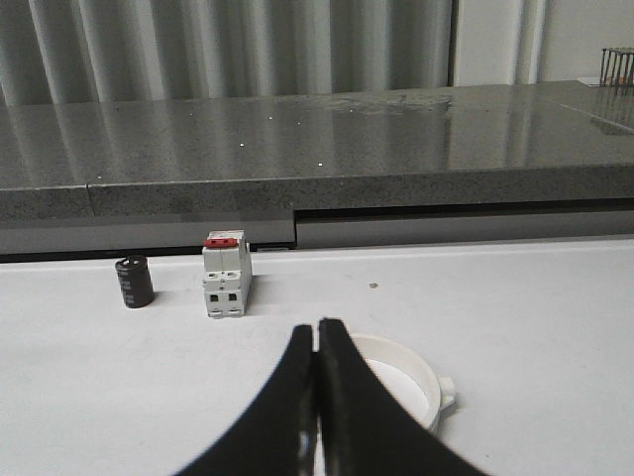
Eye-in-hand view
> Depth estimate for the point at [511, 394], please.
36.8 cm
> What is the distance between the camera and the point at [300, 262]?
57.3 cm
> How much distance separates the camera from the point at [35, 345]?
44.8 cm
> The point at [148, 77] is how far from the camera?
110.6 cm
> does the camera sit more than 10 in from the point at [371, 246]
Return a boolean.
true
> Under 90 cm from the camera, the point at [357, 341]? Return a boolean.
true
